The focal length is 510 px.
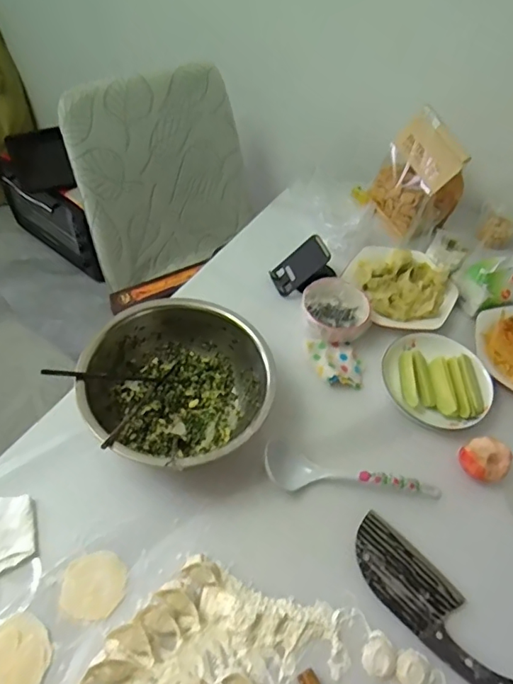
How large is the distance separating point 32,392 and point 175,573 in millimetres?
648

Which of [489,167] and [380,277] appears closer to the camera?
[380,277]

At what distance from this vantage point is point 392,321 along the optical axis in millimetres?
928

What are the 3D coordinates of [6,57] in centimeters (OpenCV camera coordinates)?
(-93.1, -105.7, 190.1)

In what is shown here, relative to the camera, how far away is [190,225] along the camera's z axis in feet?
4.475

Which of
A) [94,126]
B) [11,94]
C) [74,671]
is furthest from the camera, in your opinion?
[11,94]

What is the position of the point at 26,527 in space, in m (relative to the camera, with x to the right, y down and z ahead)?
(-0.298, 0.240, 0.663)

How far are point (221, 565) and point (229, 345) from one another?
0.320 m

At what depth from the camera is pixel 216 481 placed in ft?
2.382

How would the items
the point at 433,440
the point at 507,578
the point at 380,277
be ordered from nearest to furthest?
the point at 507,578, the point at 433,440, the point at 380,277

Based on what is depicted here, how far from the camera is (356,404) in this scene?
828 millimetres

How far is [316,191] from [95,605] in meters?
0.905

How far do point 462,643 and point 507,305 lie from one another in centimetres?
60.5

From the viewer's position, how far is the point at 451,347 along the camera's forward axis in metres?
0.883

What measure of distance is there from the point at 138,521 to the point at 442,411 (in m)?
0.491

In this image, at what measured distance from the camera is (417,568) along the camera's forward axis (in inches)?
27.03

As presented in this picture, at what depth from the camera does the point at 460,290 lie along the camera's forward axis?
3.214 feet

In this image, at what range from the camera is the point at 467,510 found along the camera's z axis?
0.744m

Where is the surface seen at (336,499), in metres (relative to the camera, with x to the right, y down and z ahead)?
(0.112, 0.221, 0.719)

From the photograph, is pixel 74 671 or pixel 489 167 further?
pixel 489 167

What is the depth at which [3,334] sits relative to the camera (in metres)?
1.241

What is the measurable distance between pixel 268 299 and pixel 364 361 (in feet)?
0.696
